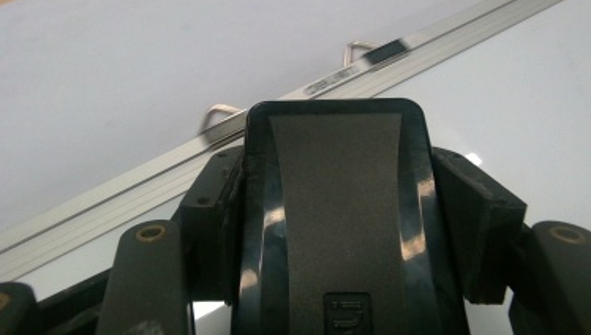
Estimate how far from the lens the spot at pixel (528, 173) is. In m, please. About 0.121 m
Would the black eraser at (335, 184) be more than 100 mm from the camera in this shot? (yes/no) No
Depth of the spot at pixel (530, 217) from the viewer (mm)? About 113 mm
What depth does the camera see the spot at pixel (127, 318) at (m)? About 0.048 m
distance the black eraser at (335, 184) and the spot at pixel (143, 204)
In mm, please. About 69 mm
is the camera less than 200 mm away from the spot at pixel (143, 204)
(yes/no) Yes
